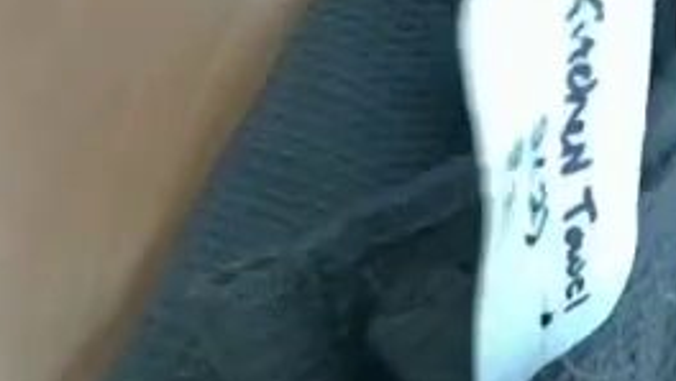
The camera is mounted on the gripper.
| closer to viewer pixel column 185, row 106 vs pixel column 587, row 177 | Pixel column 587, row 177. |
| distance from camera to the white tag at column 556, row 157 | 9.1cm. |
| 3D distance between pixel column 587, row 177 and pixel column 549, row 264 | 1.1cm. |
